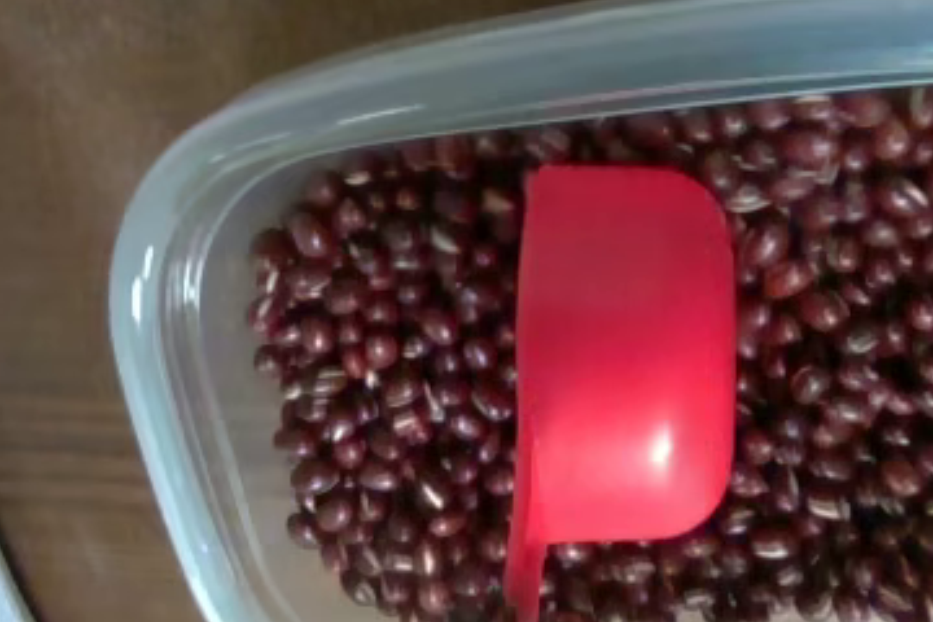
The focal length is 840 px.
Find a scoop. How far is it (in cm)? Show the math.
Pixel: (628, 265)
Edge pixels: (518, 398), (731, 406)
Size in the image = √((731 - 518)² + (406 - 398)²) = 213 px
Real size ≈ 3.0 cm
Distance from the camera = focal length × real size / size in the image = 840 × 3.0 / 213 = 11.8 cm
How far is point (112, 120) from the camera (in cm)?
20.4
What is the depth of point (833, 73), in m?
0.096
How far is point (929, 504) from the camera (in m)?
0.141
